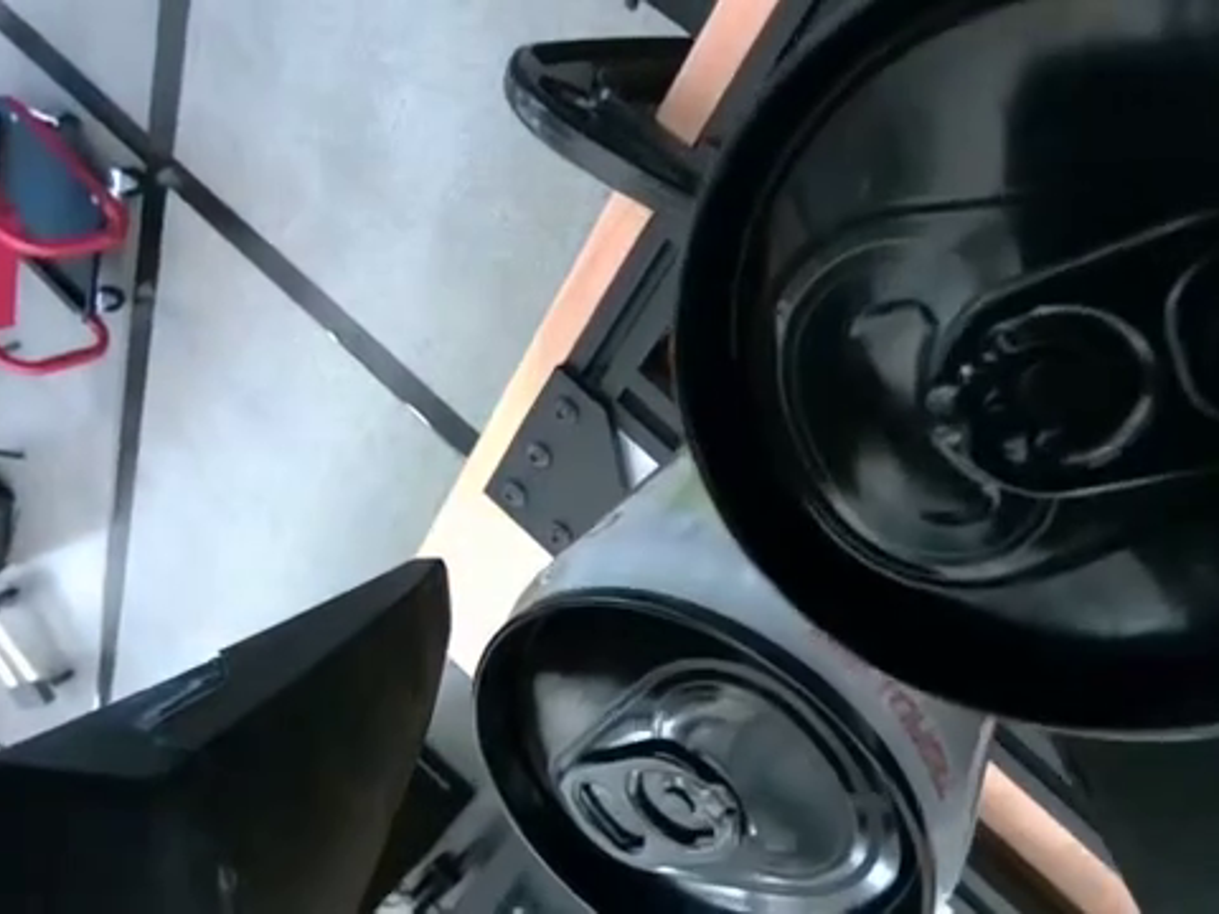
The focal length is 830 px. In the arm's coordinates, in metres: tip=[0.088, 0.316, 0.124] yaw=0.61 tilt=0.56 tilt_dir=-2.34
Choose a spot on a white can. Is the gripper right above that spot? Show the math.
White can: pixel (697, 778)
Going straight down, the gripper lands at: (717, 608)
Gap right in the image ≈ 0.008 m, ignoring height (the point only appears left of the landing spot because of the viewpoint)
Gap up in the image ≈ -0.007 m
Image right, in the arm's axes = (cos(yaw), sin(yaw)) = (cos(0.61), sin(0.61)) = (0.820, 0.573)
Image up, in the arm's axes = (-sin(yaw), cos(yaw)) = (-0.573, 0.820)
Move = gap right * image right + gap up * image up = 0.008 * (0.820, 0.573) + (-0.007) * (-0.573, 0.820) = (0.011, -0.001) m
New position = tip + move = (0.088, 0.316) + (0.011, -0.001) = (0.099, 0.315) m
Distance to move = sqrt(0.011^2 + (-0.001)^2) = 0.011 m
Lined up (within 0.02 m)? 0.011 < 0.02, so yes
